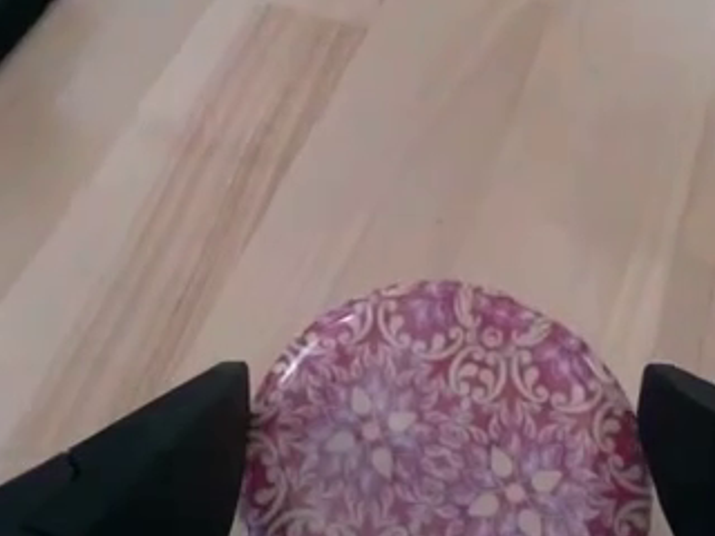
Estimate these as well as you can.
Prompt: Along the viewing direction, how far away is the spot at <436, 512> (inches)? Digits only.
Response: 3.9

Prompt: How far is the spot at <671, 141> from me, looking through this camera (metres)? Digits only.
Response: 0.178

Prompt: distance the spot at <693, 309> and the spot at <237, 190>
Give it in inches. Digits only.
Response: 4.3

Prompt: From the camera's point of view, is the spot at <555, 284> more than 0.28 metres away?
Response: Nope.

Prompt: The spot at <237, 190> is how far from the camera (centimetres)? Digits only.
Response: 17.8

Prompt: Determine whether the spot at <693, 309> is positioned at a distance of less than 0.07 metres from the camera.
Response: Nope.

